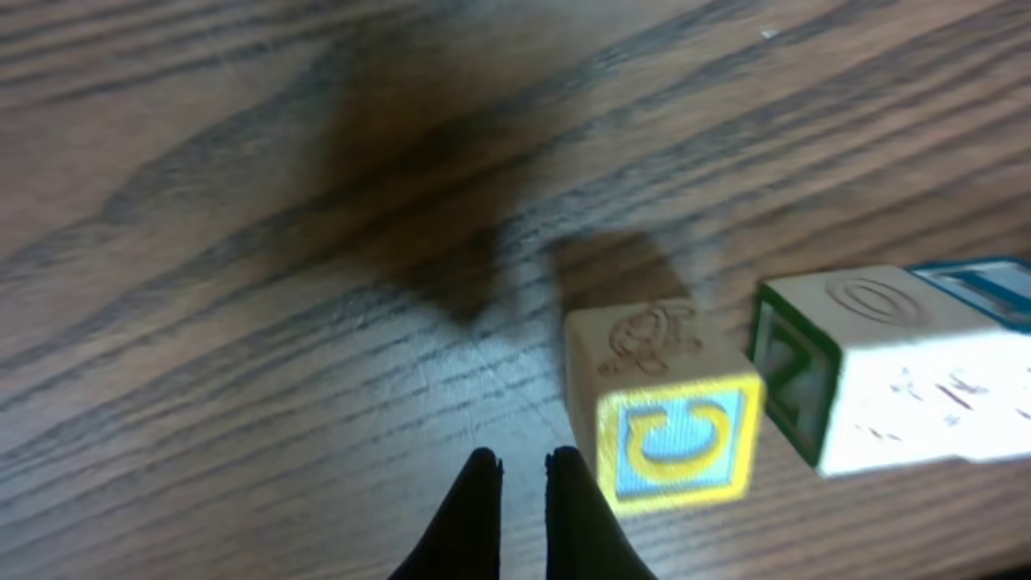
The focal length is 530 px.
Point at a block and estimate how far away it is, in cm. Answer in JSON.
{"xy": [664, 385], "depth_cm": 8.9}
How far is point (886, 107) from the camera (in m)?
0.102
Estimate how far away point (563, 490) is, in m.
0.076
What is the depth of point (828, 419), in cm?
9.7
